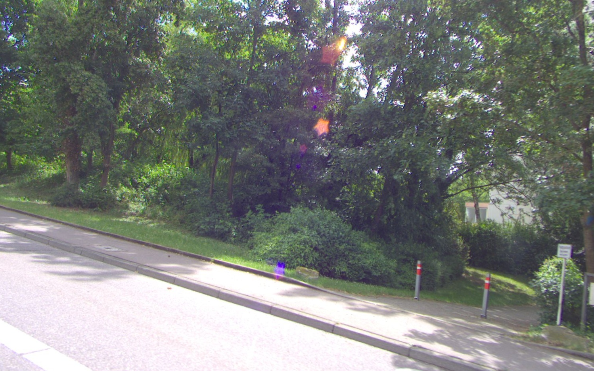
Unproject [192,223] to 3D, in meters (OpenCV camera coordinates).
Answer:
(-4.20, 1.50, 15.61)

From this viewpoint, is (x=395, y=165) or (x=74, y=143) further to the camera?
(x=74, y=143)

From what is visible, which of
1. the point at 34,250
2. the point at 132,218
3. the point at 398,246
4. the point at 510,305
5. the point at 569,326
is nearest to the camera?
the point at 569,326

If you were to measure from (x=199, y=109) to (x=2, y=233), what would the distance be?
29.0ft

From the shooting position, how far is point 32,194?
2044cm

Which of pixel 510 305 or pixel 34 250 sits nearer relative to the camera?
pixel 34 250

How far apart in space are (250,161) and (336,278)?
5912 mm

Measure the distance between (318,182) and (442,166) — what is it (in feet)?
16.5

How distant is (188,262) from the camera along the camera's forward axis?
8259 millimetres

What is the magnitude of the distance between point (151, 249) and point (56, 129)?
30.5 ft

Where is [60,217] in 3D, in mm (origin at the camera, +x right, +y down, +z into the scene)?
(-7664, 1009, 12446)

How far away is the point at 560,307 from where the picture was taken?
7360 mm

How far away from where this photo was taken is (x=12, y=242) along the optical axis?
27.3 ft

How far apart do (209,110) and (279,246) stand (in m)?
7.21

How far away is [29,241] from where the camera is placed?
8652 millimetres

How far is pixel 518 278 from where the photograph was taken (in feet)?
75.1

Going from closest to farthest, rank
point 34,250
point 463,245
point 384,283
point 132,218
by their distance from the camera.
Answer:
point 34,250 → point 384,283 → point 132,218 → point 463,245

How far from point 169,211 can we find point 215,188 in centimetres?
318

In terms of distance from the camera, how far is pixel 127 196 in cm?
1851

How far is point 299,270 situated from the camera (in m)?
8.30

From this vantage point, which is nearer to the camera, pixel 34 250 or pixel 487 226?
pixel 34 250

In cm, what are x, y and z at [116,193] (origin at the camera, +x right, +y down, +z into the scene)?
(-842, 37, 1802)

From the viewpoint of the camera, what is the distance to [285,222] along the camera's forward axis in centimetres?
1183
